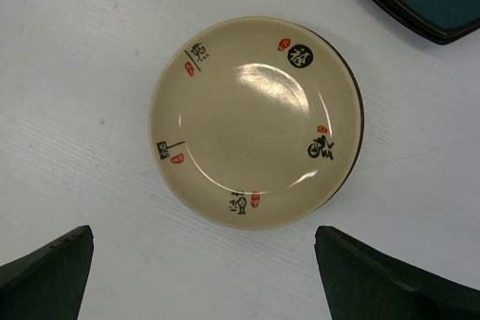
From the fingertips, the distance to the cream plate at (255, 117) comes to 14.8 centimetres.
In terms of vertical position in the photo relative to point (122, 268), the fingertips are further up.
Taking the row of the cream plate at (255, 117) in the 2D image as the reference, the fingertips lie below it.
